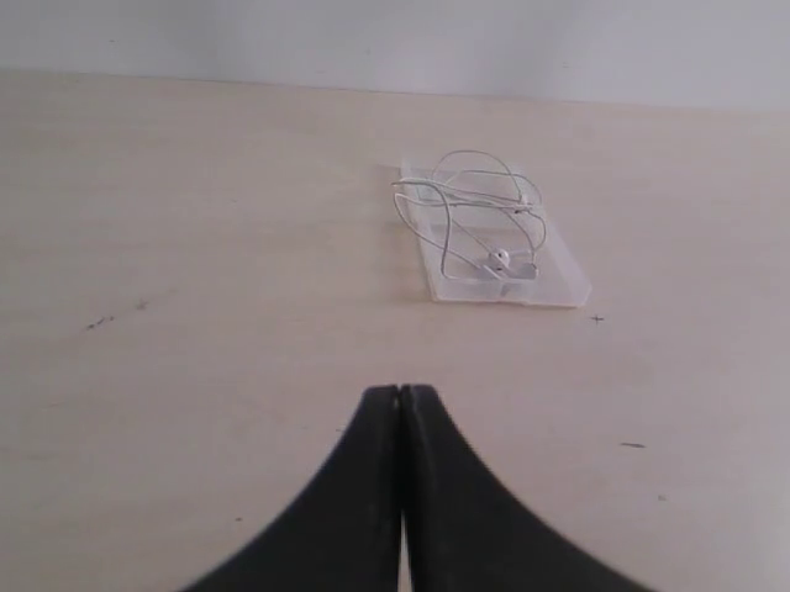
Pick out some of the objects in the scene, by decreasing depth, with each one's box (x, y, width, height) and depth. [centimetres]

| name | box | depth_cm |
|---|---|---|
| white cable | [393, 149, 154, 131] | 52.6 |
| white plastic tray | [401, 162, 190, 145] | 45.3 |

